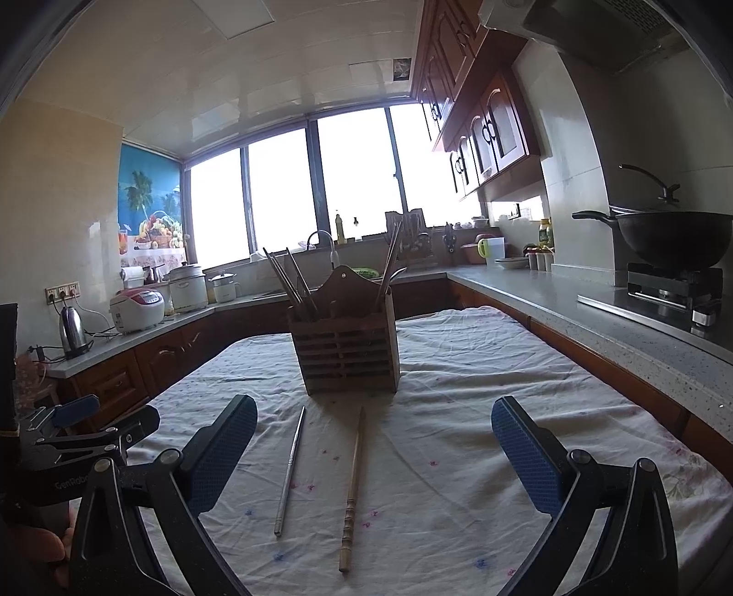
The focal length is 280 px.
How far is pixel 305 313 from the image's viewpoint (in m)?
0.419

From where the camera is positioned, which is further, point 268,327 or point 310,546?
point 268,327

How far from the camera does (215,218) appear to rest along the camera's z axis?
218.1 centimetres

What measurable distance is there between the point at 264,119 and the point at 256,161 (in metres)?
0.391

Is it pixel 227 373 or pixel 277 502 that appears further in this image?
pixel 227 373

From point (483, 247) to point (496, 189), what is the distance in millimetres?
448

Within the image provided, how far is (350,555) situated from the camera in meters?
0.143

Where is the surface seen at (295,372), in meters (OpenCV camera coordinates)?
(-0.146, 0.112, 0.518)

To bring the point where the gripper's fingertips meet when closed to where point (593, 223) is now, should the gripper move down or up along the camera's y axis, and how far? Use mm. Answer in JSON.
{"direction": "up", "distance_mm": 303}

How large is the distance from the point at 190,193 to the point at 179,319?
5.250 feet

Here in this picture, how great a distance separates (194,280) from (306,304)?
5.024 ft

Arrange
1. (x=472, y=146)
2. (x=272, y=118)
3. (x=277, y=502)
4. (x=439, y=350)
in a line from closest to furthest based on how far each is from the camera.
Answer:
(x=277, y=502), (x=439, y=350), (x=472, y=146), (x=272, y=118)

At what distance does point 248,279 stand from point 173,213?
3.346 feet

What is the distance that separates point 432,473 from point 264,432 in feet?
0.714

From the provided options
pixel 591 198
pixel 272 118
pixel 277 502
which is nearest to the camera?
pixel 277 502

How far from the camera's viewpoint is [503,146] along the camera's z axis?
0.982 meters

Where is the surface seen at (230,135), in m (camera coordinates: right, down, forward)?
(-1.301, -1.639, 1.966)

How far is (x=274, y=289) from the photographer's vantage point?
2.032 meters

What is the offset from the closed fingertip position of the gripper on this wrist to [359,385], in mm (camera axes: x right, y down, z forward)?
(-19, 67, 272)

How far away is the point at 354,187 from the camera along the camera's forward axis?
6.879 feet

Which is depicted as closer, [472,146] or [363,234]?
[472,146]

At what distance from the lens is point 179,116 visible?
4.413ft

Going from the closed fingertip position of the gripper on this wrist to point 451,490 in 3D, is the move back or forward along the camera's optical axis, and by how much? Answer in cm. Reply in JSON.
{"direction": "forward", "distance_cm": 6.5}

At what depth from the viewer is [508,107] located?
793 millimetres

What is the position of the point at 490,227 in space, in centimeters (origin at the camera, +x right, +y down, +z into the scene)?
(90.2, -65.7, 194.2)

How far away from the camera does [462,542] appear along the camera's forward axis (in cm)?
14.0

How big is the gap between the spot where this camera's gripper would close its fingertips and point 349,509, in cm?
13.4
